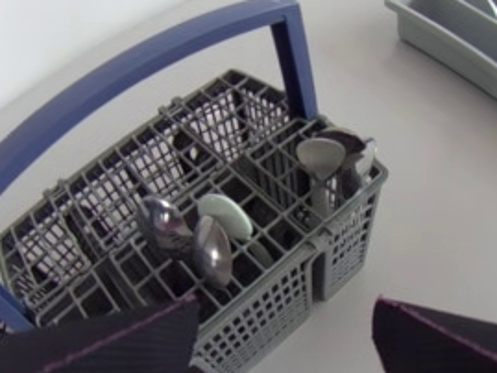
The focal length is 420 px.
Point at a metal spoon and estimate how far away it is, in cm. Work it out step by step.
Location: (211, 242)
Endpoints: (212, 216), (212, 283)
Apparent span = 283 - 216 = 67 px
Physical span: about 3.0 cm
Distance = focal length * physical span / apparent span = 420 * 3.0 / 67 = 18.8 cm
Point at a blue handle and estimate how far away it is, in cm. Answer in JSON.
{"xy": [268, 12], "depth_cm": 18.7}
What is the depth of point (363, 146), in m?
0.226
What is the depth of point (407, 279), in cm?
32.4
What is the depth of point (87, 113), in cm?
15.2
